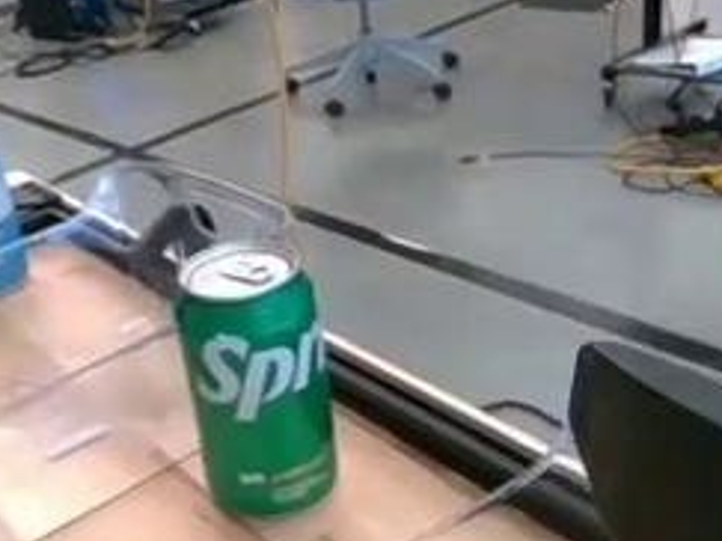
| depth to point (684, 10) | 3.83 meters |
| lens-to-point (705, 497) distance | 0.09 meters |
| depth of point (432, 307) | 2.39 meters |
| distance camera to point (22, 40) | 5.08 meters |
